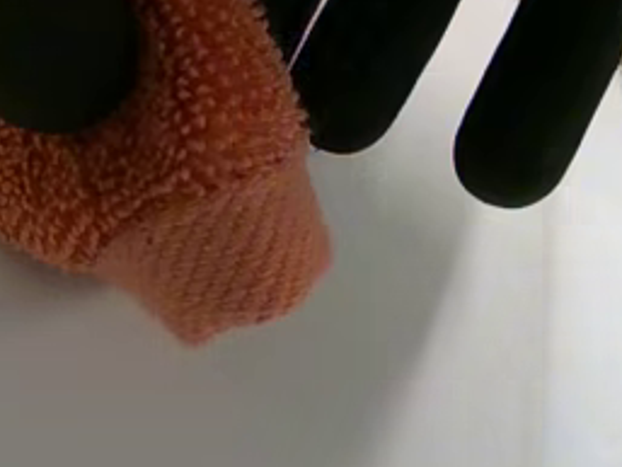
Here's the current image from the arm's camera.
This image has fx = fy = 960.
Give me the range from the camera to point [405, 143]. No need to be exact. Answer in a sentence.
It's about 19 centimeters away.
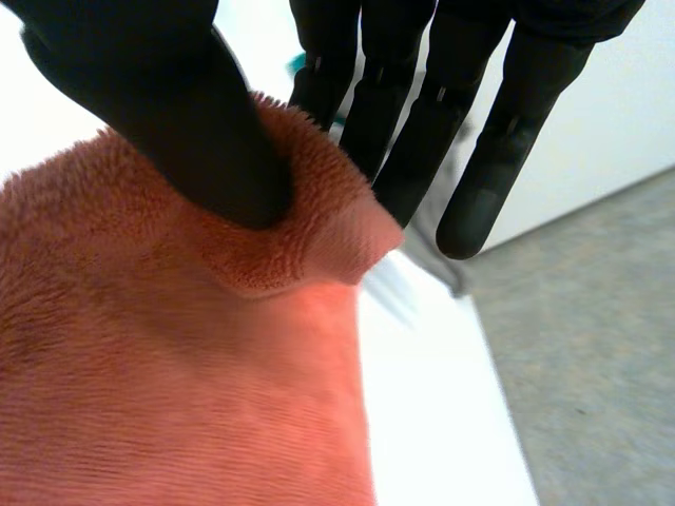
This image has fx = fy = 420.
Give me the range from the camera to point [567, 213]. No need to be exact. Answer in a sentence.
It's about 82 centimeters away.
